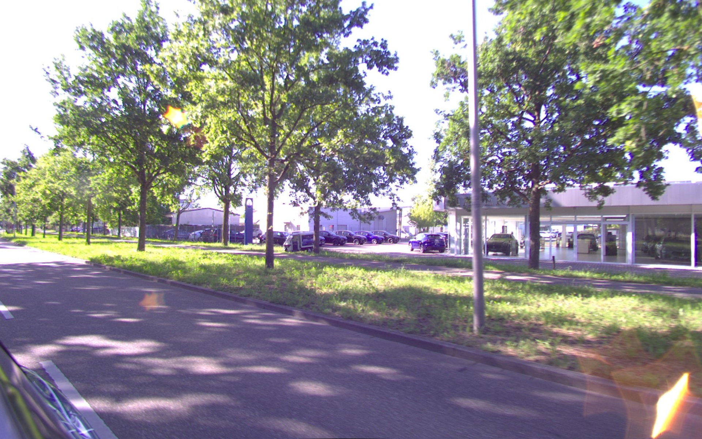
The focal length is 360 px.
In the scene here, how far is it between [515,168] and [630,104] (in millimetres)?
8717

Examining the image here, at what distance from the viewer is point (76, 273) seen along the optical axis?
1275cm

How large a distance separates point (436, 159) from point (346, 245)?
104 feet

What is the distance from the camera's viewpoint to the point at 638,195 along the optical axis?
810 inches

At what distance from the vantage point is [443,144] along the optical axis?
13.5 metres

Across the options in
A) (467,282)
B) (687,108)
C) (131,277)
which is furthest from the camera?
(131,277)

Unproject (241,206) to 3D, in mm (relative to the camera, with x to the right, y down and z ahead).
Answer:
(-8510, -927, 29845)

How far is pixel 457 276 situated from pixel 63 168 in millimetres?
29208

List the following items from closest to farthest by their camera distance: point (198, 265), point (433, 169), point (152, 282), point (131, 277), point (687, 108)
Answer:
1. point (687, 108)
2. point (152, 282)
3. point (131, 277)
4. point (198, 265)
5. point (433, 169)

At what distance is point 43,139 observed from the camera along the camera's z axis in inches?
734

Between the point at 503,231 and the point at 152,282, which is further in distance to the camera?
the point at 503,231

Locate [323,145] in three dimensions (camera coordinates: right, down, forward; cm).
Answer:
(-68, -213, 1101)

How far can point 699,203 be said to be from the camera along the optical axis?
19139 mm

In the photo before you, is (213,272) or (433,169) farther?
(433,169)

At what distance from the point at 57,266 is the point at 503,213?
25.7 m

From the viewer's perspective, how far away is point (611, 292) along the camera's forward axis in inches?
304

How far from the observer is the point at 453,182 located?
14463 millimetres

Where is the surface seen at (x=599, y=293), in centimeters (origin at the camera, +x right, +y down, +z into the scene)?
(533, 155, 767)

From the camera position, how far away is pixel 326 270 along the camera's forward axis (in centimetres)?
1241

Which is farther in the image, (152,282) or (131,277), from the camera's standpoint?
(131,277)

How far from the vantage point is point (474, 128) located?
200 inches

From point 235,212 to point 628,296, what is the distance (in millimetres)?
29925

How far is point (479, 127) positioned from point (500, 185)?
41.0ft
